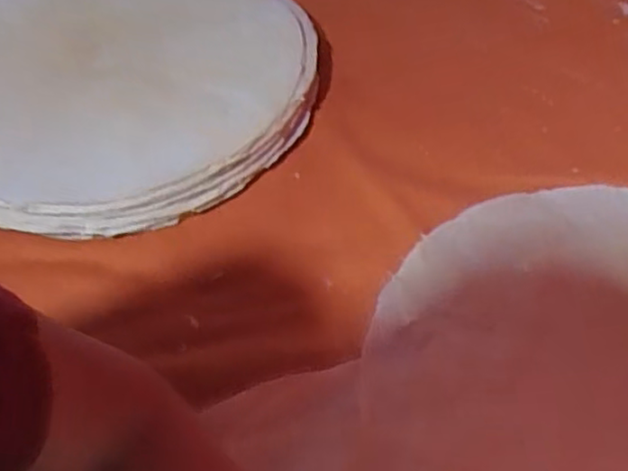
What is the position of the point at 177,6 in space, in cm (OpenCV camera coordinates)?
(-15.3, -25.6, 75.0)

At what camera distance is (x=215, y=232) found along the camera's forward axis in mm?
593

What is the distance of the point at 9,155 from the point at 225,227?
234 mm

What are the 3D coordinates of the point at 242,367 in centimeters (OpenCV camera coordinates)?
(-5.2, 9.7, 49.3)

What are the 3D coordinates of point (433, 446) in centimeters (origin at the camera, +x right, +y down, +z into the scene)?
(8.3, 14.6, 46.2)

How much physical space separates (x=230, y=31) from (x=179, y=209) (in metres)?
0.226

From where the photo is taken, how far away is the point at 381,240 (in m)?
0.586

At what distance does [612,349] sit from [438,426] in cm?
14.3

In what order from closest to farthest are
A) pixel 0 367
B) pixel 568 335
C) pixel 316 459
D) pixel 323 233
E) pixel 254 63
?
1. pixel 0 367
2. pixel 316 459
3. pixel 568 335
4. pixel 323 233
5. pixel 254 63

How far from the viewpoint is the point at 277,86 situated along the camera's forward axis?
63.4cm

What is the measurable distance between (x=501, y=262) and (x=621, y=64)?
1.001 ft

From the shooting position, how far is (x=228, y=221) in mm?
598

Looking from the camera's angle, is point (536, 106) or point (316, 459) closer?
point (316, 459)

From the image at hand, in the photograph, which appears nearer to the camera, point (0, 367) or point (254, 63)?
point (0, 367)

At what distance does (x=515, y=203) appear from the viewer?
0.577 metres

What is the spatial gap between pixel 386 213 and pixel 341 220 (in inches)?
1.66

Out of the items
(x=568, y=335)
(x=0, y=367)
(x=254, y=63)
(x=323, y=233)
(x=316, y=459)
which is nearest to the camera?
(x=0, y=367)

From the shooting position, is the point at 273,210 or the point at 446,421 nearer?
the point at 446,421

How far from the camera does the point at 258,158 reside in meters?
0.605

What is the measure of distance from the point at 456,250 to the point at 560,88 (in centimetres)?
25.6

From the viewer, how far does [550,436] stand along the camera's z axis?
0.459 meters

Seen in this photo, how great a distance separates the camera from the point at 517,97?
708 millimetres

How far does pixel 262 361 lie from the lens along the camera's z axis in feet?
1.630
